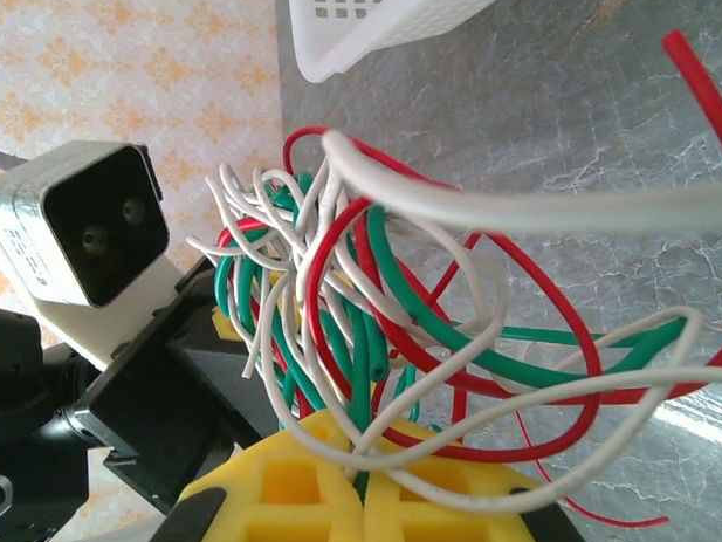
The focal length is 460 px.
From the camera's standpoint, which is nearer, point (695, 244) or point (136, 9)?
point (695, 244)

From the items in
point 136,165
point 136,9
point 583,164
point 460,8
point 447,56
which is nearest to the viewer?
point 136,165

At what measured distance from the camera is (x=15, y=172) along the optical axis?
13.5 centimetres

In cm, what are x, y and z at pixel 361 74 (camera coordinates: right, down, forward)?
(0.0, -19.6, 45.2)

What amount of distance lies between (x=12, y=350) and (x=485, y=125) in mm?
287

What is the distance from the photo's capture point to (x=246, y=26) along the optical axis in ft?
2.265

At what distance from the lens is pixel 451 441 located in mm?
72

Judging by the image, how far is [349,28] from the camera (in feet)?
1.006

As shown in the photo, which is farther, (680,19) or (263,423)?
(680,19)

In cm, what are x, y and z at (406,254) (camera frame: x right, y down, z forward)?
(4.2, -1.5, 41.8)

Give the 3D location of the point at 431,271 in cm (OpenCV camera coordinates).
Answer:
(5.9, 0.0, 38.7)

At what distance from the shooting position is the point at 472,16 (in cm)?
30.4

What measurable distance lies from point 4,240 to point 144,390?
6.4 centimetres

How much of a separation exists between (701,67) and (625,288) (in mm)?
105

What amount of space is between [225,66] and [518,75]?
0.545m

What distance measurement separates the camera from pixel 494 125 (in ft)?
0.983

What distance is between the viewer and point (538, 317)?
0.287 m

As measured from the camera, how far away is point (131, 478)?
0.152 metres

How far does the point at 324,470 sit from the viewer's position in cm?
7.1

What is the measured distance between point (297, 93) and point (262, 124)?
0.130 m

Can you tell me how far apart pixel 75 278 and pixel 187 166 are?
0.597 m

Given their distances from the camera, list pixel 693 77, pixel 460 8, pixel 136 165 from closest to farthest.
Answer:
pixel 136 165 < pixel 693 77 < pixel 460 8
